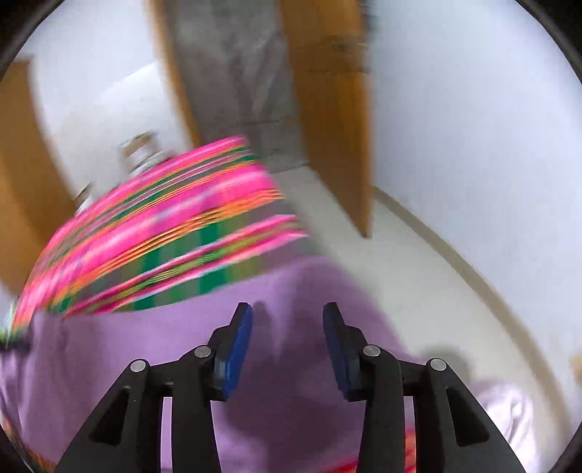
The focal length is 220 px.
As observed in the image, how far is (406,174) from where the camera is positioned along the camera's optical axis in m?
1.034

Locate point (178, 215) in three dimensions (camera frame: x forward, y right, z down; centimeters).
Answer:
(28.7, -15.6, -4.8)

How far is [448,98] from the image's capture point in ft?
1.762

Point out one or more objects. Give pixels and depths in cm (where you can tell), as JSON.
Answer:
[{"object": "wooden door", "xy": [335, 120], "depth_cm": 96.9}, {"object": "purple garment", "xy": [108, 364]}, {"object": "plaid cloth", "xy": [159, 233], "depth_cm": 26.7}]

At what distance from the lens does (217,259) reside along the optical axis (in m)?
0.209

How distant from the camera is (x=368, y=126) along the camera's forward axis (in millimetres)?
746

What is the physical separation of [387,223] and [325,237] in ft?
1.211

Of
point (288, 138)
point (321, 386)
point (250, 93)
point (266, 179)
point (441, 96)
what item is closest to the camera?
point (321, 386)

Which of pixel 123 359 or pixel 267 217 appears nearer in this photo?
pixel 123 359

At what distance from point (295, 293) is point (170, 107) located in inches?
56.55

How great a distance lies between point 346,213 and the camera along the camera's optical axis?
1.302 metres

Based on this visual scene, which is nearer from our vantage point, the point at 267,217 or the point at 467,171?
the point at 267,217

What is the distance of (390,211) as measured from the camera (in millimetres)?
1267

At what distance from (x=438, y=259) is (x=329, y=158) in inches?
33.59

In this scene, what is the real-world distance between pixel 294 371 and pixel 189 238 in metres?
0.193

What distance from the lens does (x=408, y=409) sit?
3.56 inches

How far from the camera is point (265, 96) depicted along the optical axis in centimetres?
142.4

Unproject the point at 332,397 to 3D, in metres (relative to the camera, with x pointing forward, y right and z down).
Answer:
(0.104, 0.024, 0.082)
